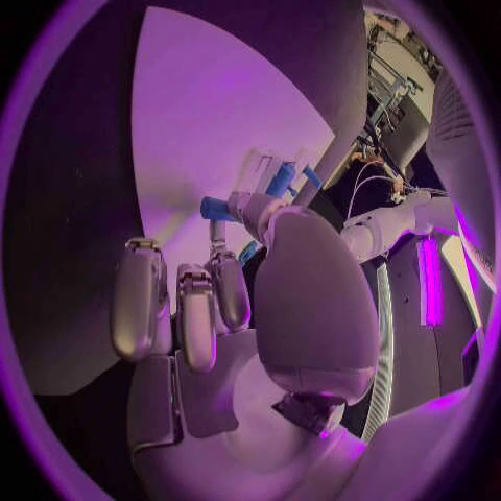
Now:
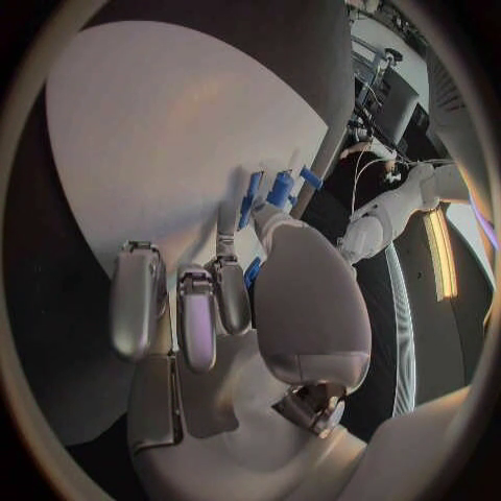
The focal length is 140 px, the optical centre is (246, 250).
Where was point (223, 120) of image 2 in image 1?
[248, 109]
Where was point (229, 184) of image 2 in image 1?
[242, 160]
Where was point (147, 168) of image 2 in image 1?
[189, 128]
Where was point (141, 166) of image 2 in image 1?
[186, 124]
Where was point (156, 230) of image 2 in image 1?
[182, 178]
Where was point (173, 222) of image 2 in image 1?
[196, 177]
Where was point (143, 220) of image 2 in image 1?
[176, 167]
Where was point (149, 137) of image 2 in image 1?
[196, 106]
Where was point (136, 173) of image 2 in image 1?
[181, 128]
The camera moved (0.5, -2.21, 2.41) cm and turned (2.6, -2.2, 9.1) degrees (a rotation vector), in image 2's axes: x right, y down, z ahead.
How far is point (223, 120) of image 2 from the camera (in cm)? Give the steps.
Match in image 1: (248, 109)
Lens distortion: too large to triangulate
Depth ~ 7.3 cm
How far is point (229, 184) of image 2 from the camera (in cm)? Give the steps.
Match in image 1: (242, 160)
Lens distortion: too large to triangulate
Depth ~ 11.3 cm
